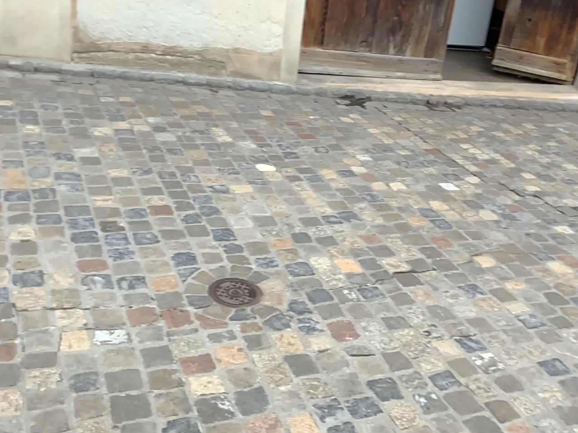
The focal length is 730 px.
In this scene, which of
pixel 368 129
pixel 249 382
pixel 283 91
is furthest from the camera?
pixel 283 91

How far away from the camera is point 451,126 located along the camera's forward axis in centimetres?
474

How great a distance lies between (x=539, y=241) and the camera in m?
3.22

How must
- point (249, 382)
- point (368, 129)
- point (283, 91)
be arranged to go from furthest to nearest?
point (283, 91) → point (368, 129) → point (249, 382)

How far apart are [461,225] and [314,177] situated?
77 cm

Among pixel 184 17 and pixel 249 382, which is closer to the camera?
pixel 249 382

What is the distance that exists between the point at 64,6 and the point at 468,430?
11.7 ft

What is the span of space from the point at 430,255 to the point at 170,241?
1052 mm

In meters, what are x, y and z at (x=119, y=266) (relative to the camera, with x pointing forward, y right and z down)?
(2.62, -0.60, 0.17)

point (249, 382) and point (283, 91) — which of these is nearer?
point (249, 382)

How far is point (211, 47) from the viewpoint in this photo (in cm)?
477

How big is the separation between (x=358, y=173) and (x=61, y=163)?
4.72 ft

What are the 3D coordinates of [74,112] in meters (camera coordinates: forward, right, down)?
(3.91, -1.13, -0.55)

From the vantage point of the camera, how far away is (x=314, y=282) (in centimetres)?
268

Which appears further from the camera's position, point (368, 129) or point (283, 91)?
point (283, 91)

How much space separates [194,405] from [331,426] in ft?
1.24

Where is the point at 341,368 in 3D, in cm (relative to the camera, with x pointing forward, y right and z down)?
(225, 16, 47)

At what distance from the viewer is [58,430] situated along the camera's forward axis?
190 cm

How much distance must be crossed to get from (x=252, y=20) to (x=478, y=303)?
2.81 metres

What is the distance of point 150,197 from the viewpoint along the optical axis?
3.14 metres

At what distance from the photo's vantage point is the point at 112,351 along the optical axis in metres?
2.19

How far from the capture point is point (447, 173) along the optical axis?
389 cm

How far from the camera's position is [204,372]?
85.0 inches
